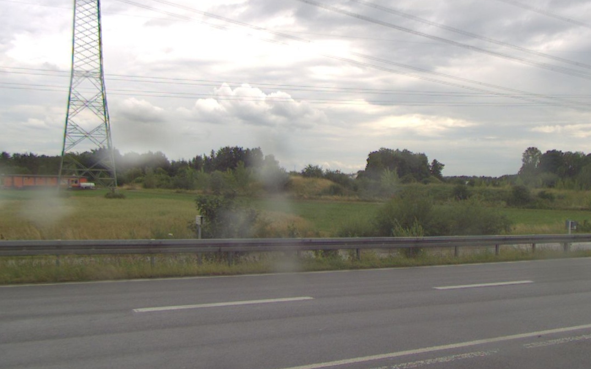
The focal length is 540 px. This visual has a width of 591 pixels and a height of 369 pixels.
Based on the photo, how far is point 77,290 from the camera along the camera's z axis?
9101 millimetres

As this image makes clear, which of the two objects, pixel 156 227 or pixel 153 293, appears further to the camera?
pixel 156 227

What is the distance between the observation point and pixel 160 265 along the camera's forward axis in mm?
12233

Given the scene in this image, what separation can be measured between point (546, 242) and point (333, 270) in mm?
12111

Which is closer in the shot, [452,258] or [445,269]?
[445,269]

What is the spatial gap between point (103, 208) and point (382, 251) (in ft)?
91.0

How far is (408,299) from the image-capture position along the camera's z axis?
8.85 metres

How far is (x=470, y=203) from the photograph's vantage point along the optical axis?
1815 inches

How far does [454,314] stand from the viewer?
7711 mm

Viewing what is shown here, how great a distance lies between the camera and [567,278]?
11885mm

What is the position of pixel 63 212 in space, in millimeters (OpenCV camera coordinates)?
(-15453, 1798, 36075)

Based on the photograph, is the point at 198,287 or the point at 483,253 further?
the point at 483,253

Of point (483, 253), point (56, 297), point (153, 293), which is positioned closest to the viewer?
point (56, 297)

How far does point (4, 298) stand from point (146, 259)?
463 centimetres

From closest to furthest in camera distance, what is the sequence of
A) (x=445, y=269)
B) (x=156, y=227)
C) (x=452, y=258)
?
1. (x=445, y=269)
2. (x=452, y=258)
3. (x=156, y=227)

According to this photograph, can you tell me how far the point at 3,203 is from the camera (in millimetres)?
42039

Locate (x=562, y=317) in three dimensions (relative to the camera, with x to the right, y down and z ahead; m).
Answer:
(3.78, 1.81, 7.58)

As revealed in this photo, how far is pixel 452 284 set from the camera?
421 inches

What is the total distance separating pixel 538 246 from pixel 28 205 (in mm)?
35545

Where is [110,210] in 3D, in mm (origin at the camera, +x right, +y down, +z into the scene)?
(-12955, 1751, 38029)

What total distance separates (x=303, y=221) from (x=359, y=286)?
29.2m

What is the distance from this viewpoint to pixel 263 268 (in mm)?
13246

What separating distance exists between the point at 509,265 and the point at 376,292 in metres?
6.76
